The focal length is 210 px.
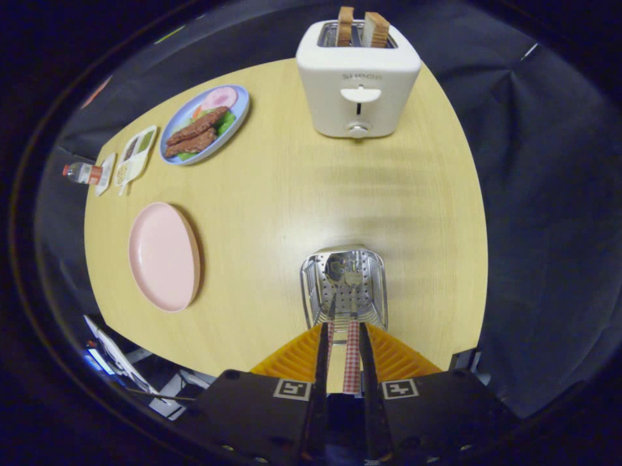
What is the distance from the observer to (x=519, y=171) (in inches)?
14.56

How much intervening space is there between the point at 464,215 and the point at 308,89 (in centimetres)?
29.4

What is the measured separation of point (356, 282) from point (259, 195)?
201 mm

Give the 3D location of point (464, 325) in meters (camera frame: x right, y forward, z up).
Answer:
(0.238, 0.236, -0.174)

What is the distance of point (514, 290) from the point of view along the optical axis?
412mm

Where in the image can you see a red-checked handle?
(352,355)

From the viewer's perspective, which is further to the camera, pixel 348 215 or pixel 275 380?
pixel 348 215

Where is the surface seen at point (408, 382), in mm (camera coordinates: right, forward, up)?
(34, 54, -69)

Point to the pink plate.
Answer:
(164, 256)

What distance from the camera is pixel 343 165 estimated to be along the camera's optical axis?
289 millimetres

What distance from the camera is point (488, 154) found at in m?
0.500

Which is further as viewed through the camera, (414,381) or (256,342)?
(256,342)

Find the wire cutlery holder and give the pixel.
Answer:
[344, 285]

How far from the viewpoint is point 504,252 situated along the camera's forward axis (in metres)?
0.502

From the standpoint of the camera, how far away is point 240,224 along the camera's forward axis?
0.307m

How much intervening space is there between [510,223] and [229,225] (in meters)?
0.814

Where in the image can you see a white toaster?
(357,81)

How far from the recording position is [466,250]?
0.248 metres

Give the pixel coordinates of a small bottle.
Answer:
(80, 173)

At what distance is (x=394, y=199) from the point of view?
0.273 metres

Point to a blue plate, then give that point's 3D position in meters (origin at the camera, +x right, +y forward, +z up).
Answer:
(229, 136), at (-0.149, 0.303, 0.187)

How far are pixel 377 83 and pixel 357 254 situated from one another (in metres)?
0.237

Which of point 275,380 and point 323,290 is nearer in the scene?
point 275,380
